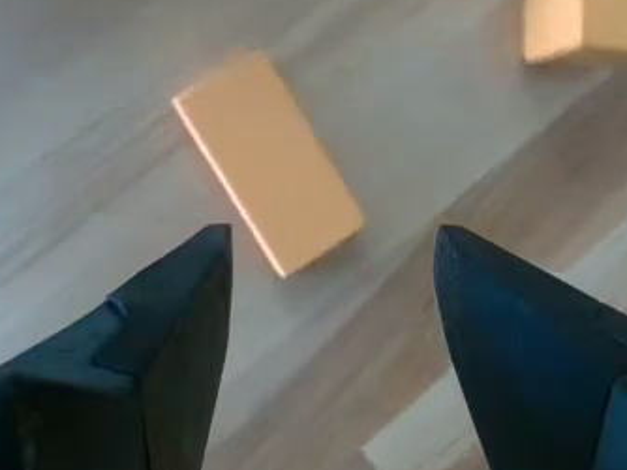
Question: Pushing a blind up over this picture from the bottom, which disappears first: the orange block at 267,160 or the orange cube at 592,6? Return JSON.
Answer: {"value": "the orange block"}

Question: To stop the orange cube at 592,6 from being pushed sideways into the orange block at 267,160, which side of the orange cube at 592,6 should a stopper go on, right or left, as the camera sees it? Return JSON.
Answer: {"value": "left"}

Question: Is this statement true or false: the orange cube at 592,6 is not to the right of the orange block at 267,160? Return JSON.
Answer: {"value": "false"}

